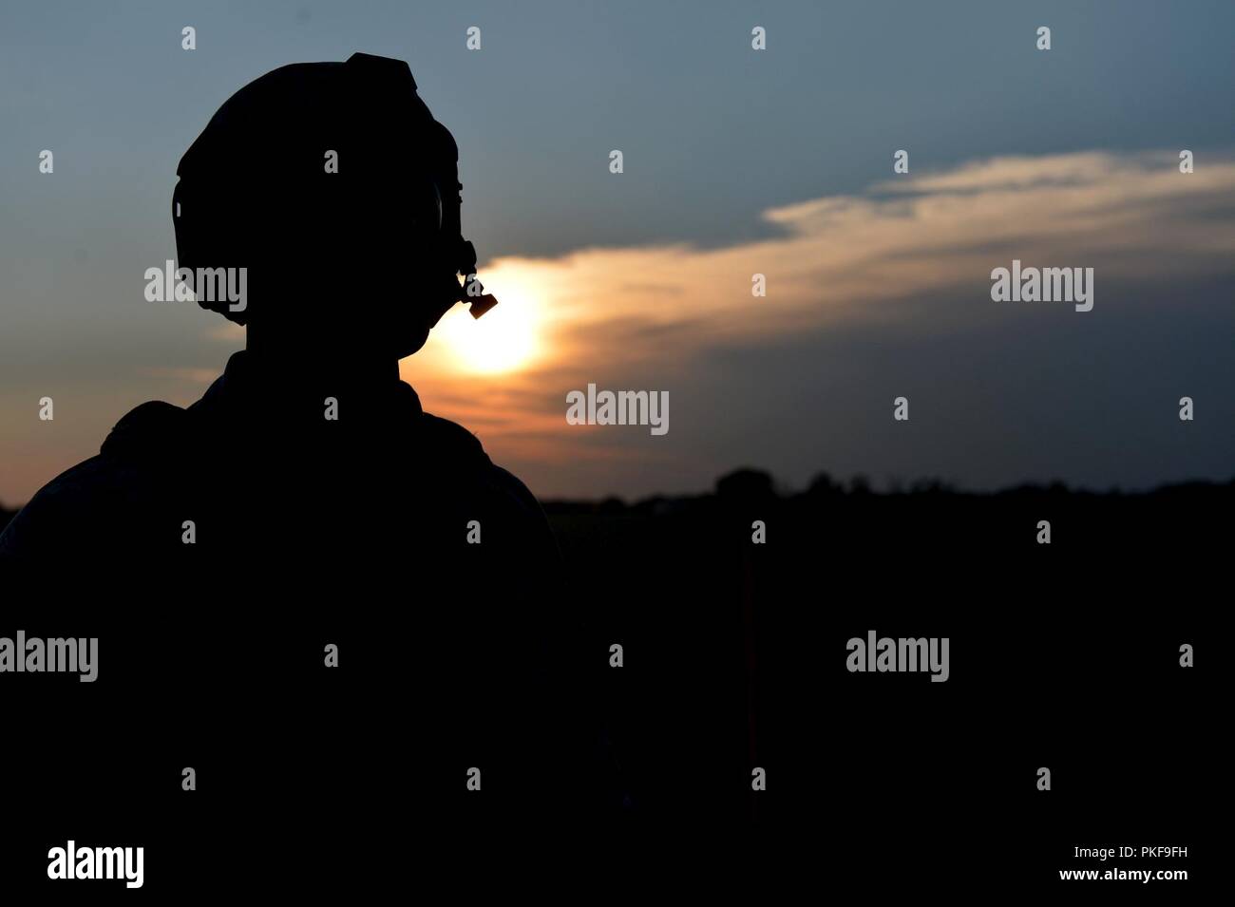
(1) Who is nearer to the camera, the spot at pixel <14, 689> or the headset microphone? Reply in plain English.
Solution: Closer: the spot at pixel <14, 689>
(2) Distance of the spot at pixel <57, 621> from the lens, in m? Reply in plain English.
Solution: About 1.45 m from the camera.
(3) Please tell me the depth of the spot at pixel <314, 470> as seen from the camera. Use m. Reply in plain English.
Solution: The camera is 1.56 m from the spot at pixel <314, 470>.
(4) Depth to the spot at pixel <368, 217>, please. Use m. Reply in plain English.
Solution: I'd say 1.60 m.
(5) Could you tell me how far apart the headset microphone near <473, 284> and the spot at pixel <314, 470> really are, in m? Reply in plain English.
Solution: 0.31 m or so.
